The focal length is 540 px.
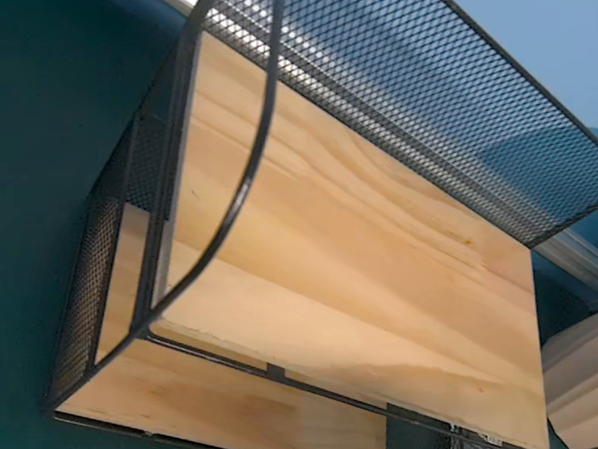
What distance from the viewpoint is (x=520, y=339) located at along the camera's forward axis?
360 mm

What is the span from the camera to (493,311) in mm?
352

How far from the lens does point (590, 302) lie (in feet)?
2.441

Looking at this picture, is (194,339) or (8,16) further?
(8,16)

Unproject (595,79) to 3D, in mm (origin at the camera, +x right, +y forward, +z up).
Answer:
(285, 559, 123)

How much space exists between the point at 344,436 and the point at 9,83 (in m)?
0.351

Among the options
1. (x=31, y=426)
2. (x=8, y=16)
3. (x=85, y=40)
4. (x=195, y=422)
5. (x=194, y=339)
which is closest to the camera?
(x=194, y=339)

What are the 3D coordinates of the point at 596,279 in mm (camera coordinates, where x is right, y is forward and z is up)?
(386, 703, -72)

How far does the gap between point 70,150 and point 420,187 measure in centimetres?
24.8

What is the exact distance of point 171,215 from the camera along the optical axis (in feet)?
0.765

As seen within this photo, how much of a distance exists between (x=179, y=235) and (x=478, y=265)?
0.213m

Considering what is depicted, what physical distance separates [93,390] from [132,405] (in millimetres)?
27

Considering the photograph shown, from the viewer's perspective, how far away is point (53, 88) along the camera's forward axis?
16.41 inches

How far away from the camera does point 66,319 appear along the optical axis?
348 mm

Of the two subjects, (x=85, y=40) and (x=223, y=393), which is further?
(x=85, y=40)

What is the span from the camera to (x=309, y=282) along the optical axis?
0.864ft

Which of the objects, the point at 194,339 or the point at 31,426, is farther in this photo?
the point at 31,426

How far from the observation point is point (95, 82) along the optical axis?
1.444 feet

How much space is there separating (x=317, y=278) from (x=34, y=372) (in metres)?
0.194

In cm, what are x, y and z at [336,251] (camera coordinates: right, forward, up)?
(1.9, 28.2, -1.6)

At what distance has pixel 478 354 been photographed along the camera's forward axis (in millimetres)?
325

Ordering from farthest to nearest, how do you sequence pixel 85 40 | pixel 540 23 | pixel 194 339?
pixel 540 23, pixel 85 40, pixel 194 339

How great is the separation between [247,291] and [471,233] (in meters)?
0.189
